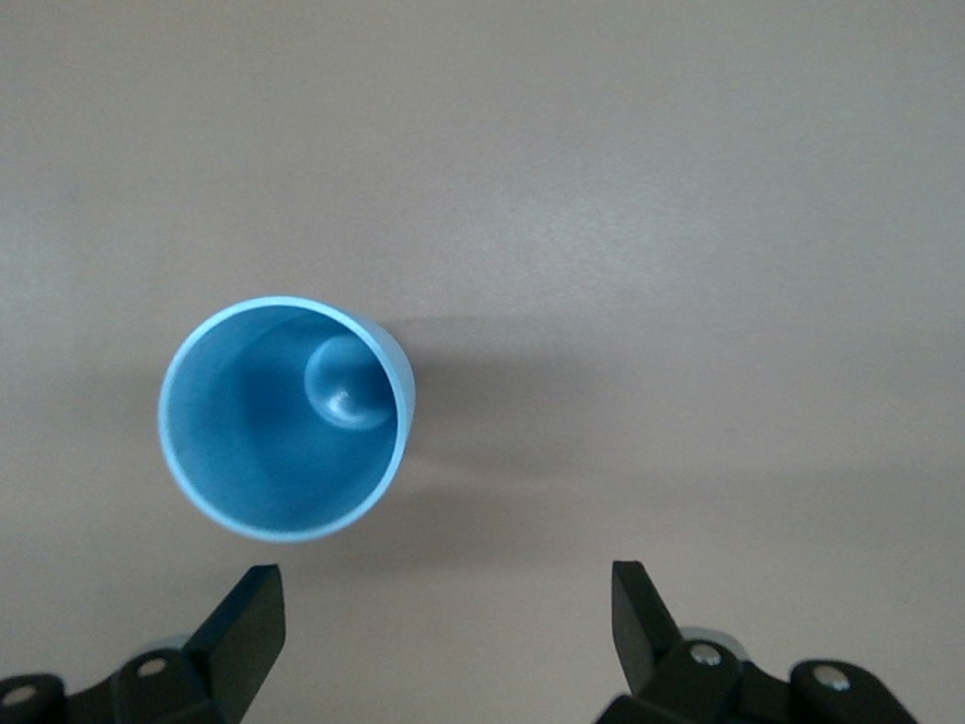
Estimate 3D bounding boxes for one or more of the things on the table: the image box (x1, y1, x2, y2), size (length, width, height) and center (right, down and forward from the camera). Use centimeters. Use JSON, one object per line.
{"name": "blue plastic cup", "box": [158, 296, 415, 541], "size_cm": [7.8, 7.7, 9.2], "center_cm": [-6.4, 1.6, 23.5]}

